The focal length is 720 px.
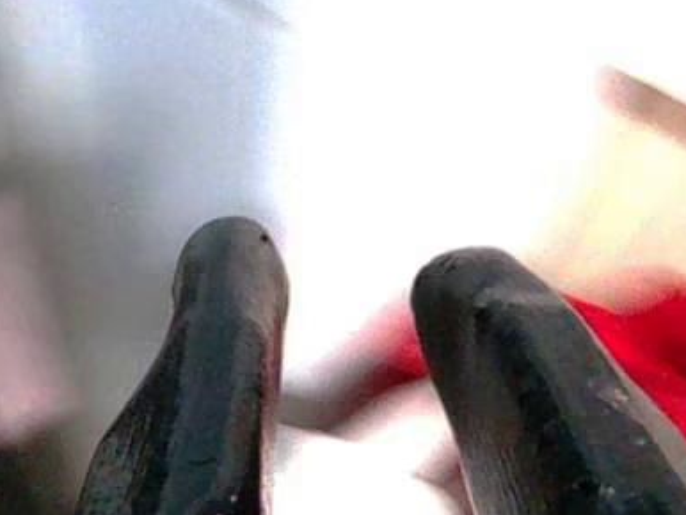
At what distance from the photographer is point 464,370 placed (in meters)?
0.08

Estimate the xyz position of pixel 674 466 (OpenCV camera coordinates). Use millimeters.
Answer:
(27, 17, 61)

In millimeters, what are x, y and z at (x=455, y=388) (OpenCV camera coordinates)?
(13, 15, 85)

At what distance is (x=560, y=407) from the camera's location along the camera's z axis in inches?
2.57

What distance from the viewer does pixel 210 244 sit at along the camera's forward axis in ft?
0.31

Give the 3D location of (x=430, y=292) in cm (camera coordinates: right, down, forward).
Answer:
(1.1, 0.4, 9.5)

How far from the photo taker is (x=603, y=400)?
0.216ft

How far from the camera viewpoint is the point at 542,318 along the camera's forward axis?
0.08m

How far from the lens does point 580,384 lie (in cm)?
6.7

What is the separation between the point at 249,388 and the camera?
0.07m

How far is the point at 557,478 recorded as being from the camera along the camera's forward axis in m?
0.06

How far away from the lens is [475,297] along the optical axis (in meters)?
0.08
